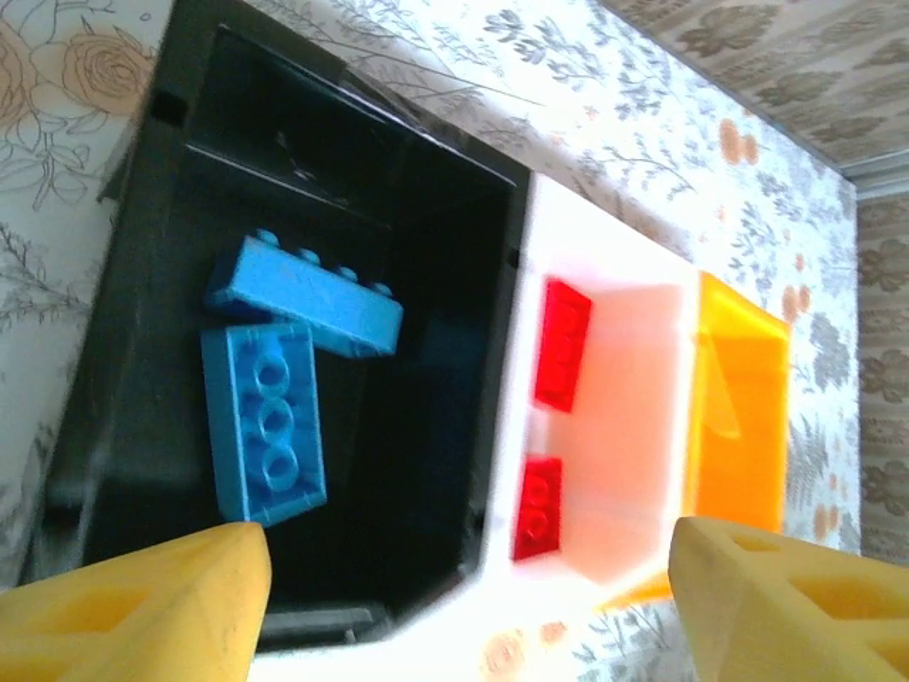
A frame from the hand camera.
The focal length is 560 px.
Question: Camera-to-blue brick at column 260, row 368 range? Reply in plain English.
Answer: Estimated at 18.6 cm.

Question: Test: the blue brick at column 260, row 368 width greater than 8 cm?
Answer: No

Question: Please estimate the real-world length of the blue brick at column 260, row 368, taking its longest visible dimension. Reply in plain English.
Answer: I'd say 6.5 cm.

